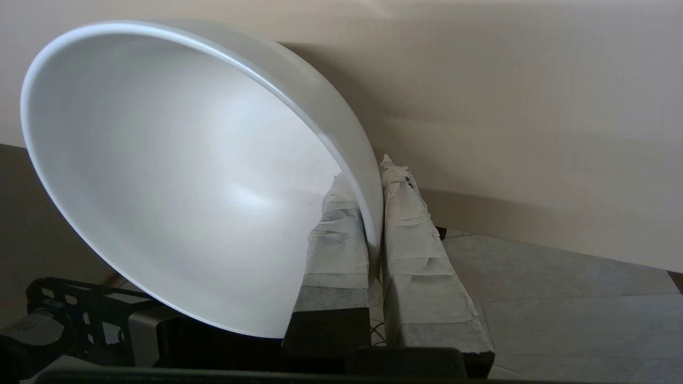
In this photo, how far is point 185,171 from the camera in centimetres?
14.7

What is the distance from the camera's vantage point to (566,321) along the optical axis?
1.310 metres

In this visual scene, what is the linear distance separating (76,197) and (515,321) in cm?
157.3

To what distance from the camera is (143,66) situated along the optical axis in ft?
0.377

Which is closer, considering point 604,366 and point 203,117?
point 203,117

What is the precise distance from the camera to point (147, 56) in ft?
0.366

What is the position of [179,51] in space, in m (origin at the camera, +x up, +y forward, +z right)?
(0.047, 0.113, -0.054)

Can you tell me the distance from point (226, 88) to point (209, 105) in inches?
0.42

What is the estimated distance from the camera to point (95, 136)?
0.412 ft

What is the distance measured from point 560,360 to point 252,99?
5.753ft

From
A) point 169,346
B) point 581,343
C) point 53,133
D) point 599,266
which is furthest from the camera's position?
point 581,343

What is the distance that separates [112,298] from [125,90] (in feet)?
1.781

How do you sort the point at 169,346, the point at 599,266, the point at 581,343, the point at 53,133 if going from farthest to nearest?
the point at 581,343 > the point at 599,266 > the point at 169,346 > the point at 53,133

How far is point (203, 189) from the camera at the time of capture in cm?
15.2

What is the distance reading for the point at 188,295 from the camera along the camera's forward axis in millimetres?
148

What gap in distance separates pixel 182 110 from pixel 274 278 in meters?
0.079

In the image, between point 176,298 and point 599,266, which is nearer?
point 176,298

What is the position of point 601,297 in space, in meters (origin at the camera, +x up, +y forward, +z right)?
(-0.369, 1.208, 0.914)

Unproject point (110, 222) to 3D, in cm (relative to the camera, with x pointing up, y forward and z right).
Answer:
(-1.2, 13.8, -9.4)

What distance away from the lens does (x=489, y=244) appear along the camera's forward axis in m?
1.246

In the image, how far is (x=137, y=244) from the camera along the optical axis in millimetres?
145

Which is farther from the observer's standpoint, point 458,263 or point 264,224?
point 458,263

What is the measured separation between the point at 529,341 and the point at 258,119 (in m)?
1.640
